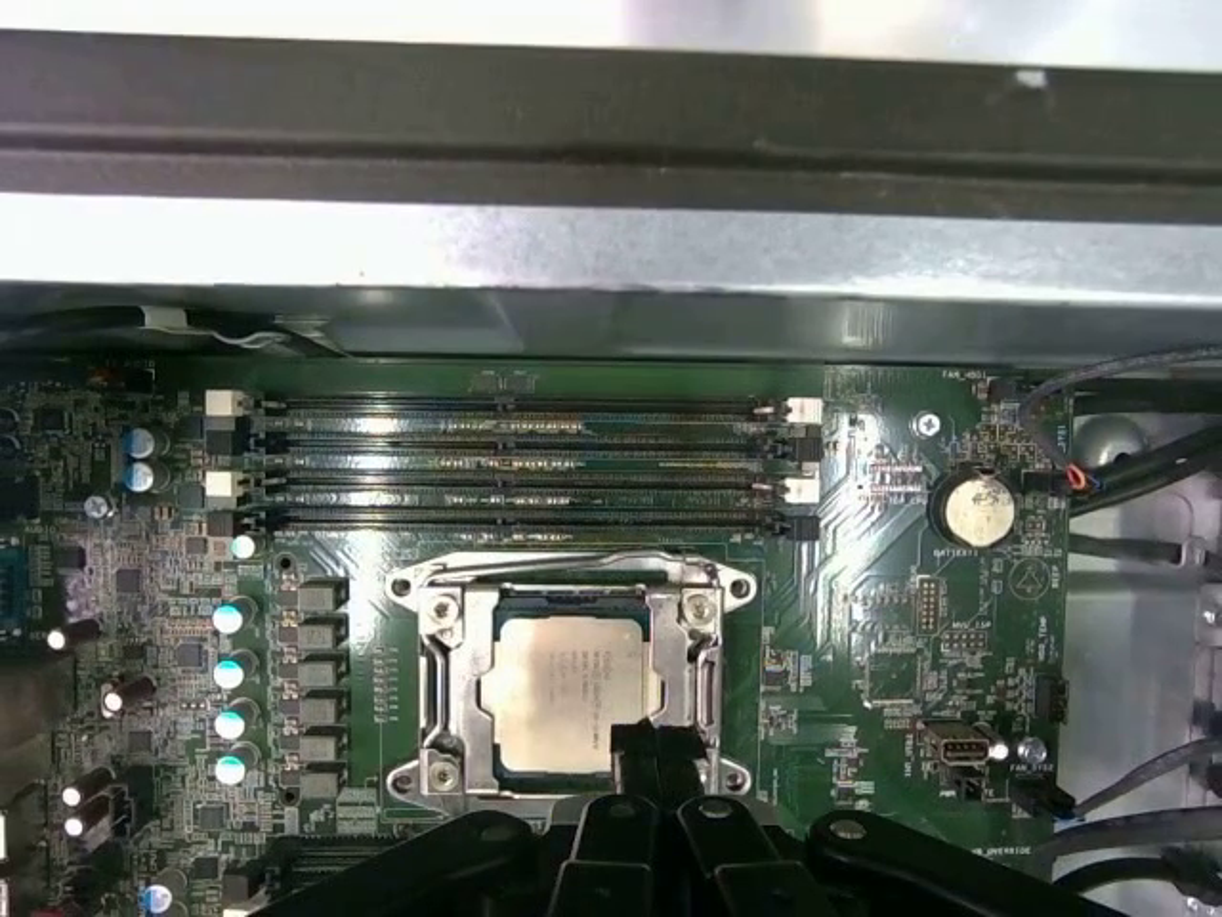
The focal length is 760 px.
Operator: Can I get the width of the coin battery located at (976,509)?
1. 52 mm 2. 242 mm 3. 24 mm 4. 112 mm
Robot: 3
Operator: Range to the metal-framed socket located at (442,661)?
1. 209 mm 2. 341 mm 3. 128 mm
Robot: 1
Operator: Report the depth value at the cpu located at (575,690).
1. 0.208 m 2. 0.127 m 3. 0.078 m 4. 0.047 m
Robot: 1
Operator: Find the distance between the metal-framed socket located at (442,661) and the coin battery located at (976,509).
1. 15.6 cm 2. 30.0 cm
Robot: 1
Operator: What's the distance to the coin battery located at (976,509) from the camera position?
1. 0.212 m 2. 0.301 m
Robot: 1
